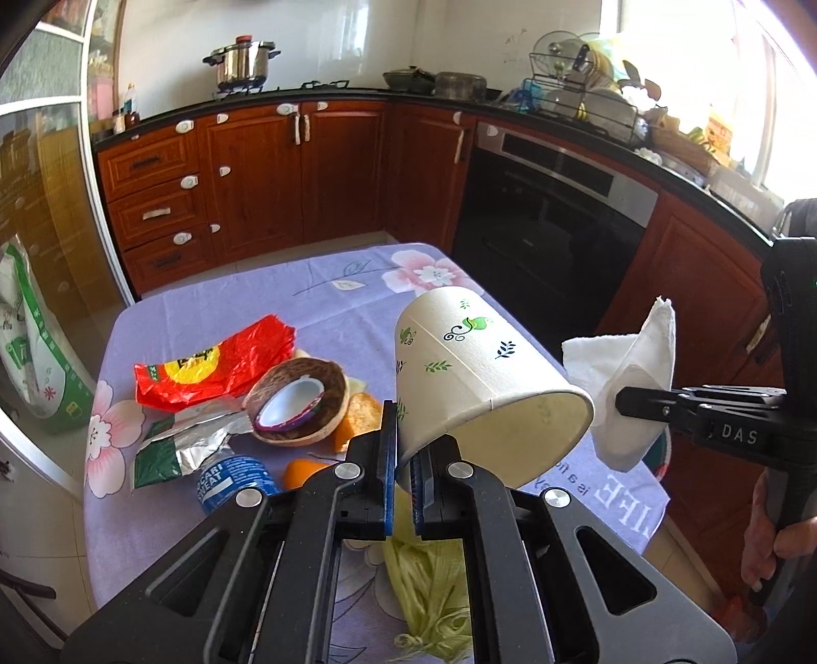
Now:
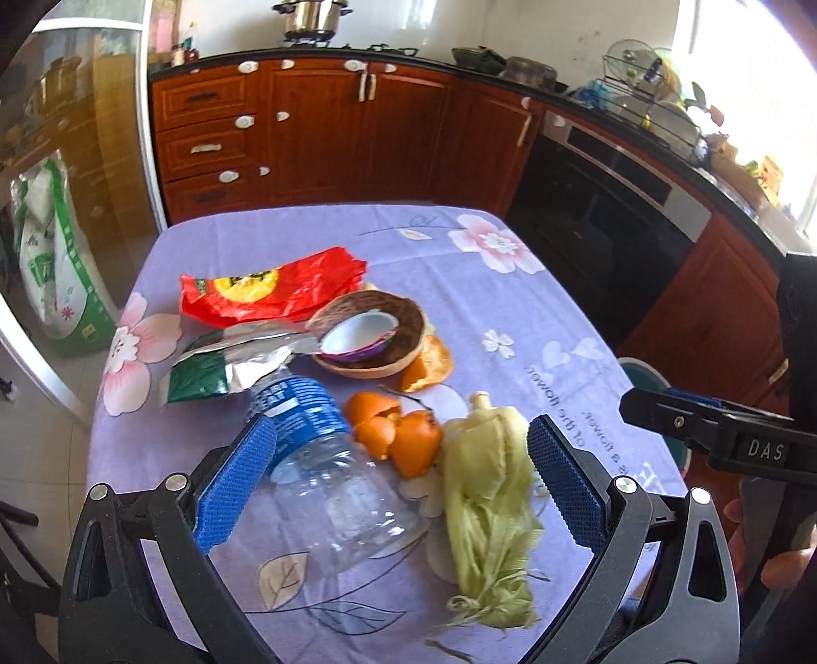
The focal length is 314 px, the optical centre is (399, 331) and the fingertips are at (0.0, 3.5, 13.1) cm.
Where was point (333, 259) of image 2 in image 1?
[266, 328]
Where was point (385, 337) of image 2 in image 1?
[312, 404]
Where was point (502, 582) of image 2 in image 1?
[444, 619]
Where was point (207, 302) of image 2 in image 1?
[156, 392]
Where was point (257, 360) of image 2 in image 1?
[200, 444]
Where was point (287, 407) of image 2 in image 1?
[223, 487]
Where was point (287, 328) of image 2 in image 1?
[225, 408]
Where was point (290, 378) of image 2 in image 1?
[227, 459]
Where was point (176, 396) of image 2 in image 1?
[141, 482]
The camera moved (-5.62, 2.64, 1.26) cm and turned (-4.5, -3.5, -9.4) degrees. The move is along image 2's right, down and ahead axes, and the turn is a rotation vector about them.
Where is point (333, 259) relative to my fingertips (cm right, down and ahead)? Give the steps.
Match in image 1: (266, 328)
Lens distortion: too large to triangulate
Depth ≈ 33.9 cm
Right of the camera ≈ -7.4 cm
Down from the camera ≈ -8.1 cm
Offset = (right, down, depth) - fingertips = (-7.4, -8.1, 33.9) - (0.0, 3.5, 13.1) = (-7.4, -11.6, 20.8) cm
Between the fingers? no
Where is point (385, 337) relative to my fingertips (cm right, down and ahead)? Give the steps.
Match in image 1: (312, 404)
Lens distortion: too large to triangulate
Depth ≈ 25.6 cm
Right of the camera = (x - centre x) · depth / focal length = (385 - 399) · 25.6 / 314 = -1.1 cm
Down from the camera = (y - centre y) · depth / focal length = (337 - 331) · 25.6 / 314 = 0.5 cm
Offset = (right, down, depth) - fingertips = (-1.1, 0.5, 25.6) - (0.0, 3.5, 13.1) = (-1.1, -3.0, 12.5) cm
Between the fingers? no
